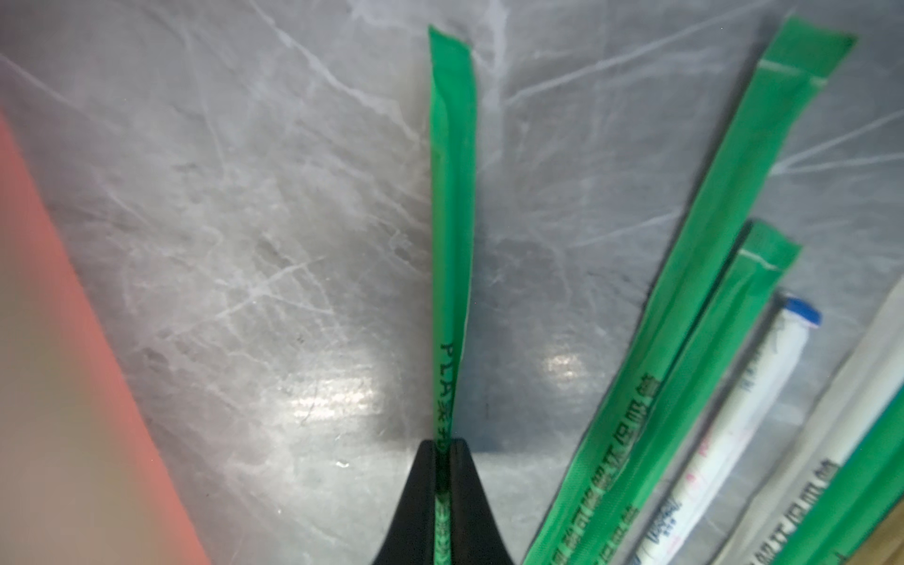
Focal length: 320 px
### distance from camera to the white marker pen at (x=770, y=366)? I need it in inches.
3.5

